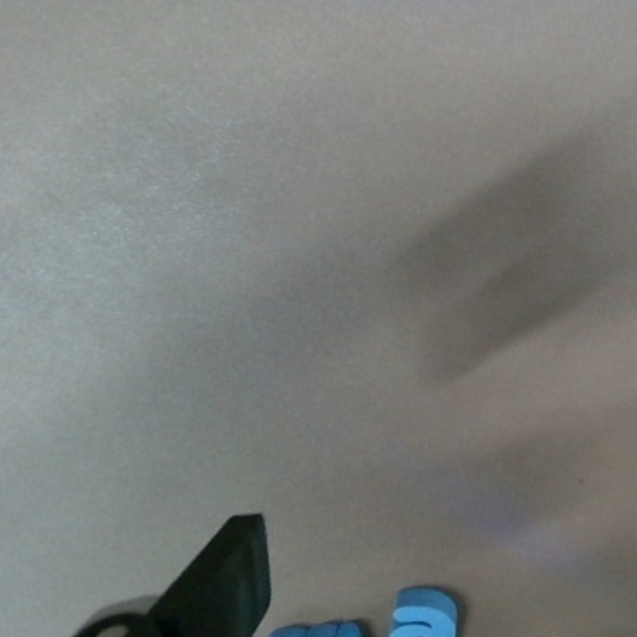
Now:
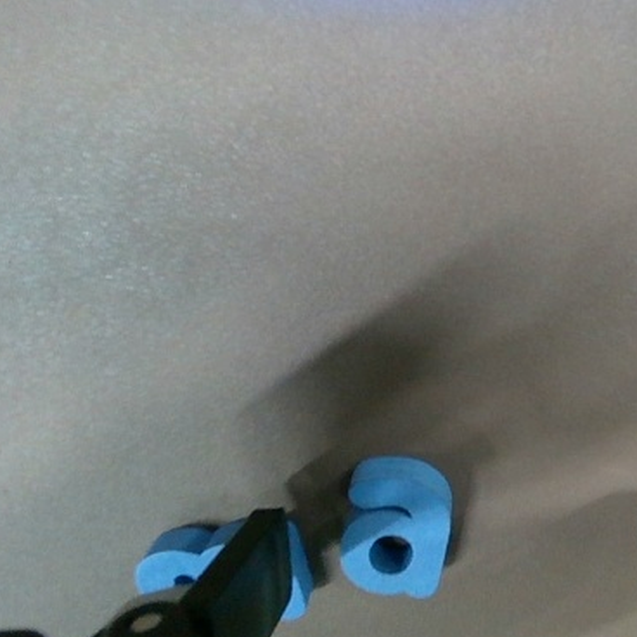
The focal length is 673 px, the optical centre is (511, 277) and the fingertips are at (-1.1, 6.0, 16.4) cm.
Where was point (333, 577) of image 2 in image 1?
out of view
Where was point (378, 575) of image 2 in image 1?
out of view
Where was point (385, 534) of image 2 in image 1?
[415, 636]
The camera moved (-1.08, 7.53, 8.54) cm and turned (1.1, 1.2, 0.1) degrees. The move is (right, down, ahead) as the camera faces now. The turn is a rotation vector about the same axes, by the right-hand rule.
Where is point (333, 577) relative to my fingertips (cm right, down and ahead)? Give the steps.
In image 1: out of view, so can't triangulate
Depth by eye: about 16.3 cm
Right of the camera = (x - centre x) * depth / focal length = (333 - 511) * 16.3 / 673 = -4.3 cm
Down from the camera = (y - centre y) * depth / focal length = (577 - 277) * 16.3 / 673 = 7.3 cm
Offset = (right, down, depth) - fingertips = (-4.3, 7.3, 16.3) - (-1.1, 6.0, 16.4) = (-3.2, 1.3, -0.1) cm
Between the fingers? maybe
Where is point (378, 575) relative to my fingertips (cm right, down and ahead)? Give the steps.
In image 1: out of view, so can't triangulate
Depth by eye: about 15.1 cm
Right of the camera = (x - centre x) * depth / focal length = (378 - 511) * 15.1 / 673 = -3.0 cm
Down from the camera = (y - centre y) * depth / focal length = (575 - 277) * 15.1 / 673 = 6.7 cm
Offset = (right, down, depth) - fingertips = (-3.0, 6.7, 15.1) - (-1.1, 6.0, 16.4) = (-1.9, 0.7, -1.3) cm
Between the fingers? yes
